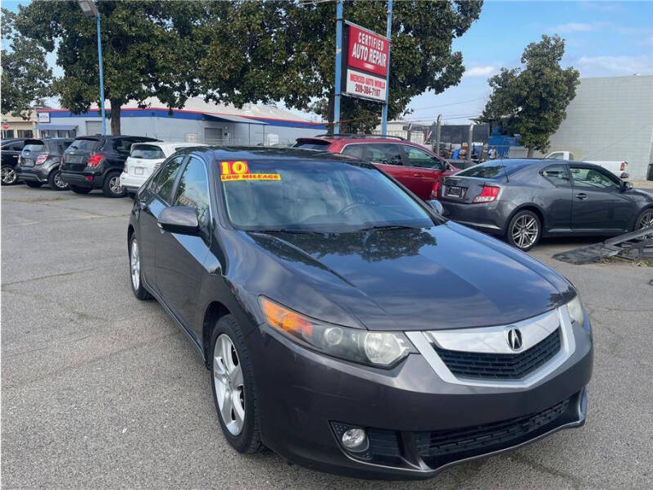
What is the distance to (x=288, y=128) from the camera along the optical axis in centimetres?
4953

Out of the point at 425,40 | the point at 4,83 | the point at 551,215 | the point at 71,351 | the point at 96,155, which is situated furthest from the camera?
the point at 4,83

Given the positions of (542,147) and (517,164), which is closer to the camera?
(517,164)

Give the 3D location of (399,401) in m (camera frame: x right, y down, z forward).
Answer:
(0.29, 0.62, 2.09)

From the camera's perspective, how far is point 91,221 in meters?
10.4

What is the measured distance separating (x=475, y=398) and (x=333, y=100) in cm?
1848

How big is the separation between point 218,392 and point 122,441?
561mm

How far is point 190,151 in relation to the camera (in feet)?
14.0

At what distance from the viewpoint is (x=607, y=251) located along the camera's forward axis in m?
7.97

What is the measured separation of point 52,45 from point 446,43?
16.3 meters

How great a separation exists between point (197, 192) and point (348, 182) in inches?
43.5

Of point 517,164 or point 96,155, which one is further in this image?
point 96,155

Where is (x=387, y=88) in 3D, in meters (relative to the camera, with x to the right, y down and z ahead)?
(1.89, -4.85, 16.26)

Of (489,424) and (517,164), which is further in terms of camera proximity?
(517,164)

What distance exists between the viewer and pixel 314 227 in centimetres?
331

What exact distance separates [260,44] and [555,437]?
18.6 meters

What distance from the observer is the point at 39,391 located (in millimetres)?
3365

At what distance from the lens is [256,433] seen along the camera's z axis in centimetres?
251

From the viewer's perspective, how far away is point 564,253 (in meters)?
8.04

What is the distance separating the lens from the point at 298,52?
740 inches

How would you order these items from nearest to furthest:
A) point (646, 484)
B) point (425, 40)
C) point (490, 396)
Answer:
point (490, 396)
point (646, 484)
point (425, 40)

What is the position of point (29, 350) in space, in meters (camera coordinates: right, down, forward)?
(-2.26, 0.80, 3.99)

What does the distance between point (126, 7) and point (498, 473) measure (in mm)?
22216
